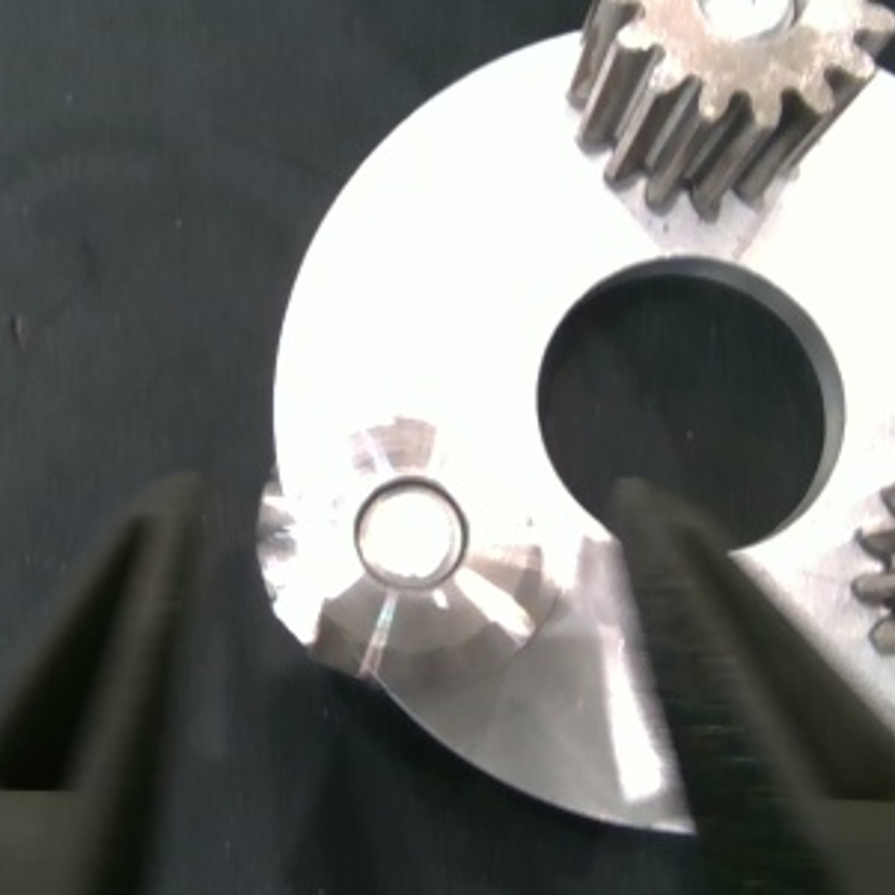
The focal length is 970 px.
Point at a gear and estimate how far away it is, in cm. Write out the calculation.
Pixel: (718, 78)
Edge pixels: (578, 110), (842, 110)
Apparent size = 842 - 578 = 264 px
Real size: about 4.0 cm
Depth = focal length * real size / apparent size = 970 * 4.0 / 264 = 14.7 cm
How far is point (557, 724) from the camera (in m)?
0.160
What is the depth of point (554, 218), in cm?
16.9
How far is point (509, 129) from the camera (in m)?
0.172
